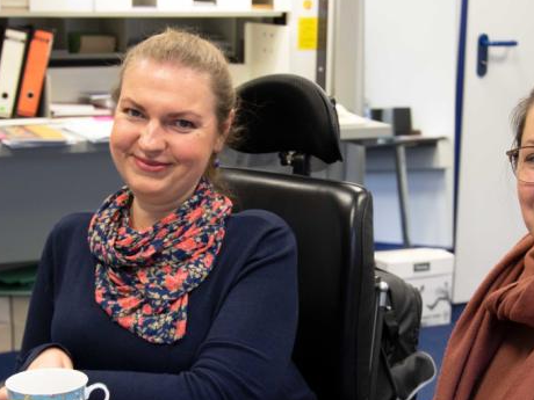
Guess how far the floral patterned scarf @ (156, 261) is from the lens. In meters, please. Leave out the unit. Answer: 2.326
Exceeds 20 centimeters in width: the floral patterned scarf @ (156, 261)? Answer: yes
